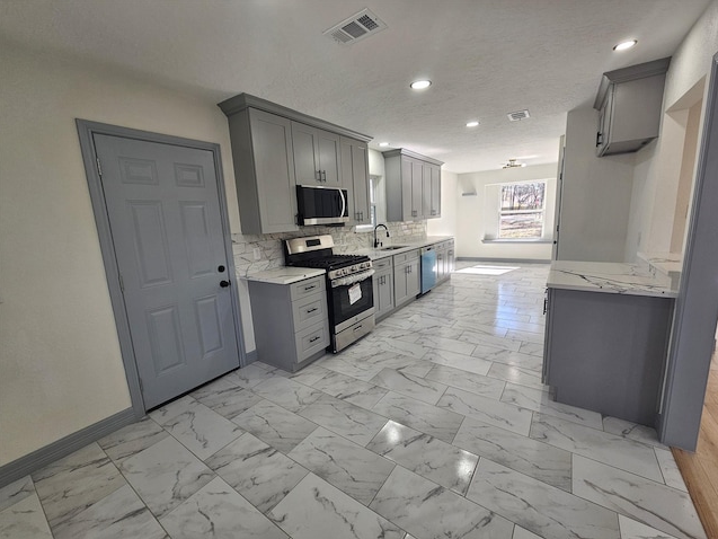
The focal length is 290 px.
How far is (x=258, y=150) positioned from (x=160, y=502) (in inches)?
101

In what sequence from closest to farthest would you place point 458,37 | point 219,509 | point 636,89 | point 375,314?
point 219,509
point 458,37
point 636,89
point 375,314

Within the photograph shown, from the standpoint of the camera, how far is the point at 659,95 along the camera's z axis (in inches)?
91.0

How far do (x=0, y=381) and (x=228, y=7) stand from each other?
95.8 inches

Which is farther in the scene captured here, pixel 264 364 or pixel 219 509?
pixel 264 364

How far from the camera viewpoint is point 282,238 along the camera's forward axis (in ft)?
10.9

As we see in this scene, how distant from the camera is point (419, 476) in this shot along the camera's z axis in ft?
5.35

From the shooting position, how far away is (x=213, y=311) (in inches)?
107

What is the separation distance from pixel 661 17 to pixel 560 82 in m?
0.82

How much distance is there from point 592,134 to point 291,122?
3.21 m

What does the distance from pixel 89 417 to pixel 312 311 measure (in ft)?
5.82

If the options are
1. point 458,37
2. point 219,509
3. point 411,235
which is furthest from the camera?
point 411,235

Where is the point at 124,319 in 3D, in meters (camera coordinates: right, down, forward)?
(-1.74, 0.37, 2.16)

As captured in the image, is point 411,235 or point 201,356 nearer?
point 201,356

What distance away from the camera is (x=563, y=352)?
2.13m

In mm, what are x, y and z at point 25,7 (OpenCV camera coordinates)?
(-1579, -1239, 1383)

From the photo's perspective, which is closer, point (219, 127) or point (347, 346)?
point (219, 127)

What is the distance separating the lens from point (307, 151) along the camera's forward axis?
3122 millimetres

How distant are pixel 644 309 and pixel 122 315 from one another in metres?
3.57

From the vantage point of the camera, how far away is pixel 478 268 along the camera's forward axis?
7.31m

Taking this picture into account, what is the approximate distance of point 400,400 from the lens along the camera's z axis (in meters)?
2.32

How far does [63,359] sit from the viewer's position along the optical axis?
191 cm

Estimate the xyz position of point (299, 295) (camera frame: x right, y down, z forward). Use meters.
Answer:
(-0.56, 0.25, 2.75)
